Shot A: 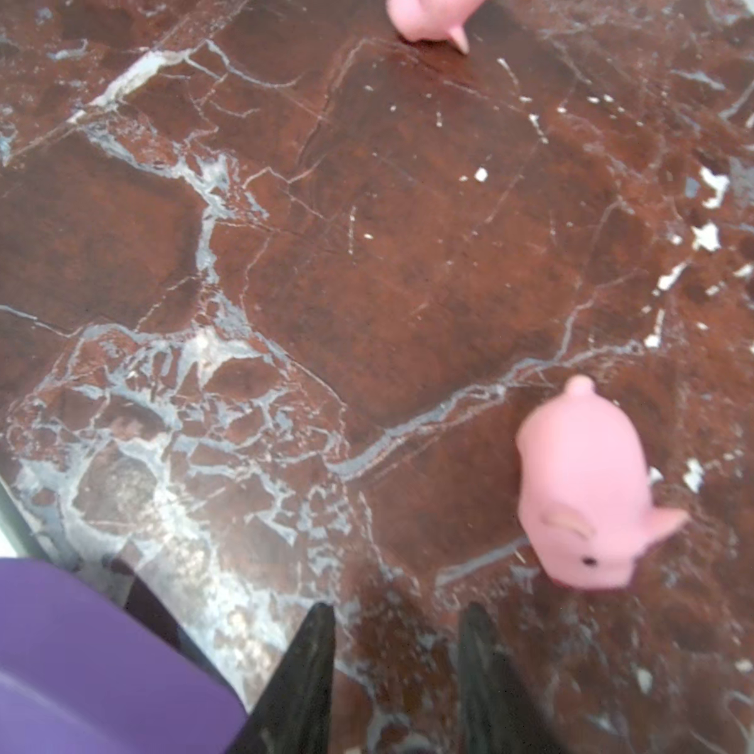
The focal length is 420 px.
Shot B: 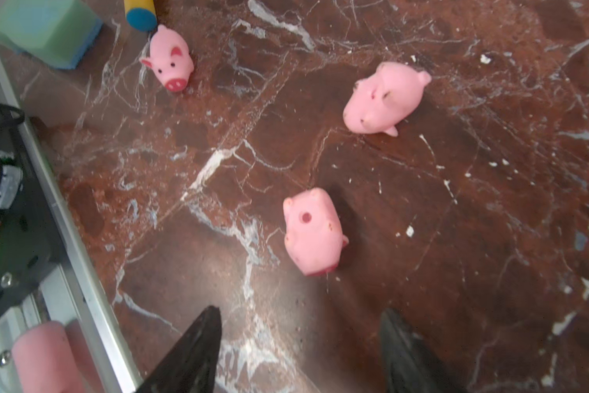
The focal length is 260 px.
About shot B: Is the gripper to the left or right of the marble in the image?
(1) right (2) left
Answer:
(2)
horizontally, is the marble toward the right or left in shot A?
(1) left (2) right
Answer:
(1)
